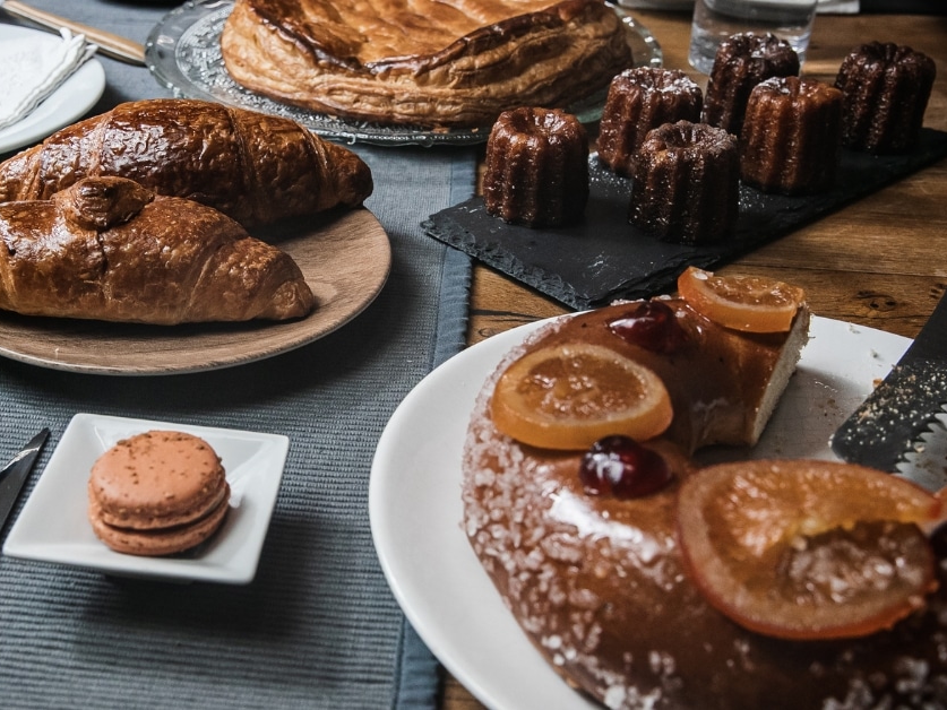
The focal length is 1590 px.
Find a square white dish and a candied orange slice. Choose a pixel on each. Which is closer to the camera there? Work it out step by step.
Square white dish: pixel (75, 533), depth ≈ 53.1 cm
Candied orange slice: pixel (808, 545), depth ≈ 46.1 cm
Compare the depths: 46.1 < 53.1
Closer to the camera: candied orange slice
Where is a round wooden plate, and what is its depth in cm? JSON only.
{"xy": [197, 347], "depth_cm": 65.1}
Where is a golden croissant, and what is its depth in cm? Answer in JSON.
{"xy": [112, 259], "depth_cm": 65.7}
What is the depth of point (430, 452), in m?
0.565
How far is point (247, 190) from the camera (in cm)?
74.8
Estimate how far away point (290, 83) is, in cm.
89.4
